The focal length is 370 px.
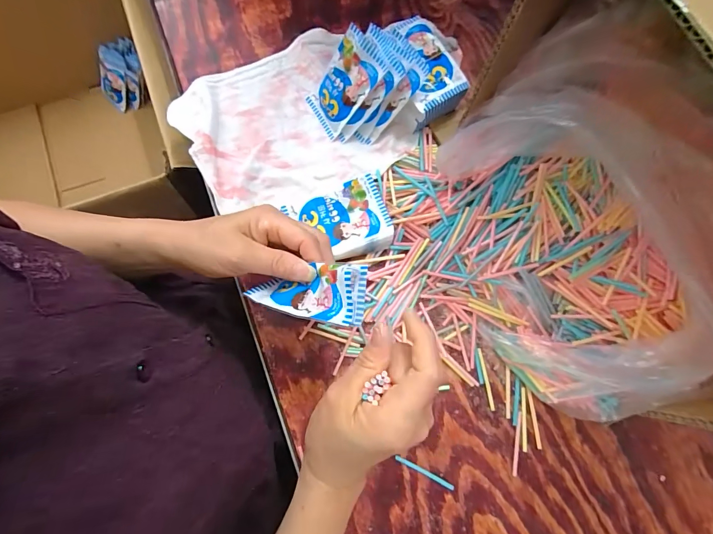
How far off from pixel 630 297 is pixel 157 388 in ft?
1.377

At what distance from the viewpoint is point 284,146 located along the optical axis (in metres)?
0.428

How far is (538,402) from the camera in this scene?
1.232ft

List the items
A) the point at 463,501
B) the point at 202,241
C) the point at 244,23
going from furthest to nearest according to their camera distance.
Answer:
the point at 244,23, the point at 463,501, the point at 202,241

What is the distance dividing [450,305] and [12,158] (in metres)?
0.899

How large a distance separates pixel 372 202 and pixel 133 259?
0.233 metres

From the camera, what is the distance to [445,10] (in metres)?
0.478

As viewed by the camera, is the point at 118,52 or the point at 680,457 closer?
the point at 680,457

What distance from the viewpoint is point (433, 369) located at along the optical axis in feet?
0.689

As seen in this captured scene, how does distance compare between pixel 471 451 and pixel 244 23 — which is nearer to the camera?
pixel 471 451

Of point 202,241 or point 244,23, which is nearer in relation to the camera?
point 202,241

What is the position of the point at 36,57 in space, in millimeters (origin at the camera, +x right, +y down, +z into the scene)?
(-578, -379, 661)

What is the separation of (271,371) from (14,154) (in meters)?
0.772

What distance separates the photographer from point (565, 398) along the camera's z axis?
346 millimetres

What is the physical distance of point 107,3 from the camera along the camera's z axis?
61.3 centimetres

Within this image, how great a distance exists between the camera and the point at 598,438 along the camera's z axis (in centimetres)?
36.9

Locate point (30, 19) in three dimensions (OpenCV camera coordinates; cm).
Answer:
(-54.4, -41.2, 60.9)

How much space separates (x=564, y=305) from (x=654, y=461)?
0.585 feet

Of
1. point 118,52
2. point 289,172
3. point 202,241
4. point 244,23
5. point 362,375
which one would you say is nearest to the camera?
point 362,375

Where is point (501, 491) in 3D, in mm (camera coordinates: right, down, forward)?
(141, 219, 357)

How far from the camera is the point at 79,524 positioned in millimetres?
174

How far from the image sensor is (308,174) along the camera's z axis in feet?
1.364

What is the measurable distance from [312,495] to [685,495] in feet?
1.250
